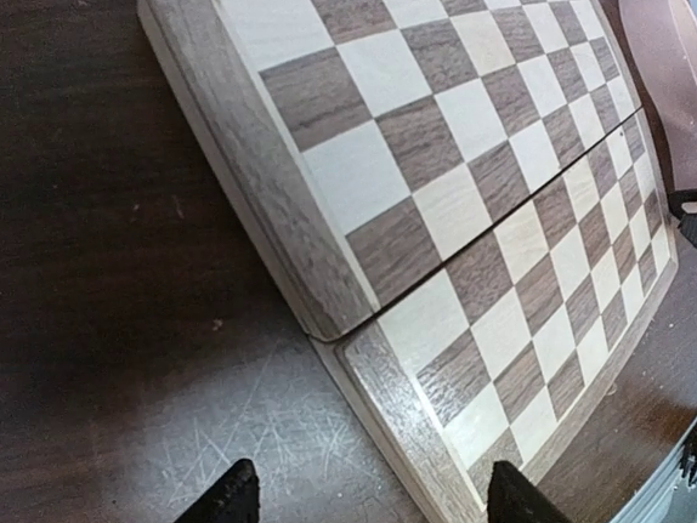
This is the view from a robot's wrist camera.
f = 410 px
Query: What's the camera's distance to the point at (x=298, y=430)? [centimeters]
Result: 15.2 cm.
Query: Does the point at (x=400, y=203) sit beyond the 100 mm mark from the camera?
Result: Yes.
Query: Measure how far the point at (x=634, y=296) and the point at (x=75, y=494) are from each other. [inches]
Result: 12.6 in.
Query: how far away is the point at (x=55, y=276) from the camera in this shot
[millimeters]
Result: 113 mm.
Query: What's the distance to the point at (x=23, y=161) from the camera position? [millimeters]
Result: 107 mm.
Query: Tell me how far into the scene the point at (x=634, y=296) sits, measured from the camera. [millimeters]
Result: 226 mm.
